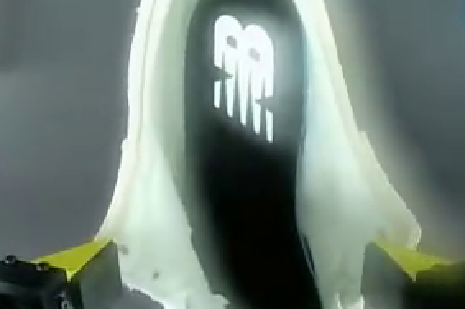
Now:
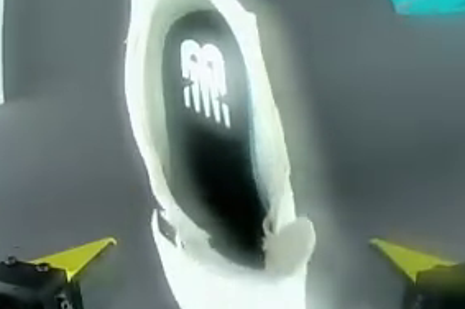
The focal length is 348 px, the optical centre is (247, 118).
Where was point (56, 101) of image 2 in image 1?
[44, 78]
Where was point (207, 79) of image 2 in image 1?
[248, 72]
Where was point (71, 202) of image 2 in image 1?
[53, 206]
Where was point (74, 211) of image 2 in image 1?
[56, 217]
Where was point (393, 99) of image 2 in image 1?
[460, 121]
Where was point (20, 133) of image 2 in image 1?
out of view
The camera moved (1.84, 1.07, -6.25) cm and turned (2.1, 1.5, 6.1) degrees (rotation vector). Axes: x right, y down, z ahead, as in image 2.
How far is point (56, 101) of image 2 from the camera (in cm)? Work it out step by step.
Match in image 1: (44, 78)
Lens distortion: too large to triangulate
Depth ≈ 26.4 cm
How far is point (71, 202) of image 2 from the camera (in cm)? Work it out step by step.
Match in image 1: (53, 206)
Lens distortion: too large to triangulate
Depth ≈ 26.4 cm
